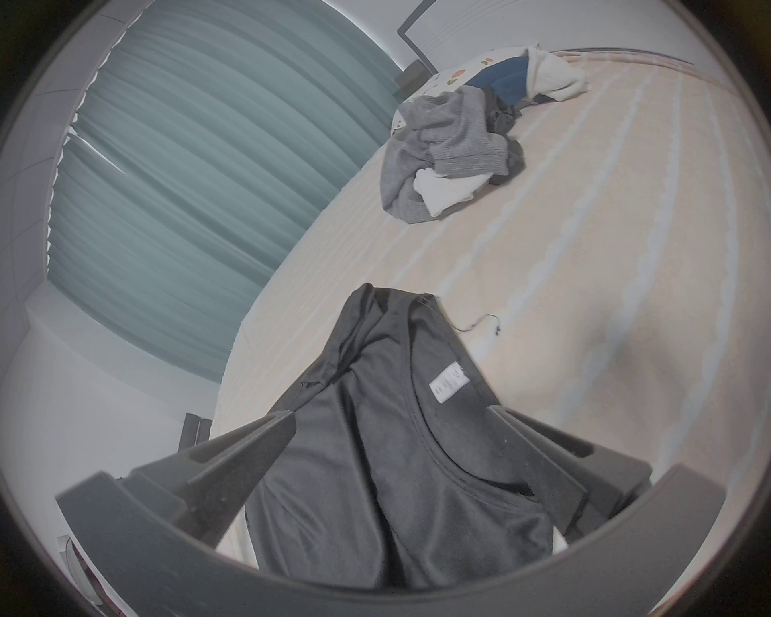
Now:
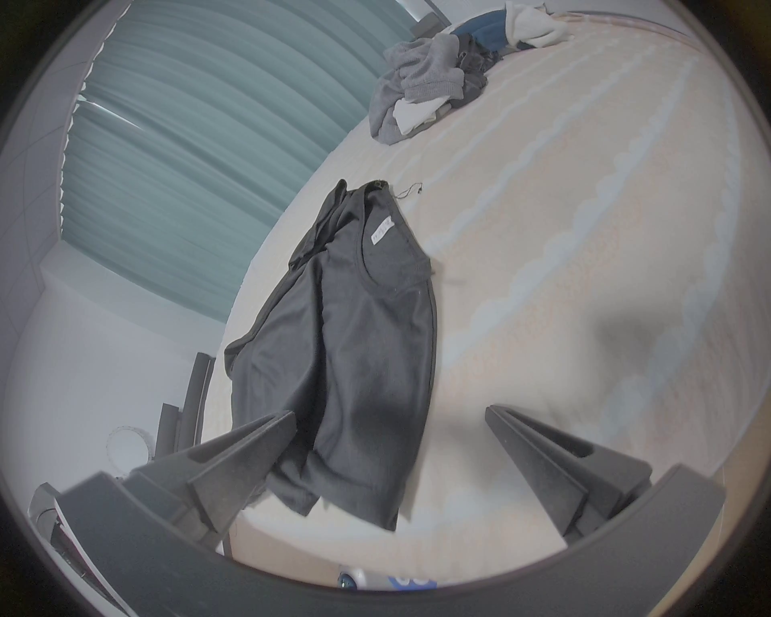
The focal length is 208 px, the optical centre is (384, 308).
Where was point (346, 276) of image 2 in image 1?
[403, 437]
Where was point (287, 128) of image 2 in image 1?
[277, 184]
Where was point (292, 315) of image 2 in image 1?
[319, 455]
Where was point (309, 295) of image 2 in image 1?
[344, 440]
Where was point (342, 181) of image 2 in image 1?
[367, 284]
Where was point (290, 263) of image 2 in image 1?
[305, 380]
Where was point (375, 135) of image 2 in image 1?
[387, 207]
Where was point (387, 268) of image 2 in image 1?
[473, 451]
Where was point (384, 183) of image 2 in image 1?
[431, 298]
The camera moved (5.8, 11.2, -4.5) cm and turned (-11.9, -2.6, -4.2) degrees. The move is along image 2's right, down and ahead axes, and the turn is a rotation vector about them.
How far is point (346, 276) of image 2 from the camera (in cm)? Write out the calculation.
Same point in image 1: (403, 437)
Lens distortion: too large to triangulate
Estimated depth ≈ 22.4 cm
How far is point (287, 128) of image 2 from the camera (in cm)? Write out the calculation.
Same point in image 1: (277, 184)
Lens distortion: too large to triangulate
Estimated depth ≈ 102.0 cm
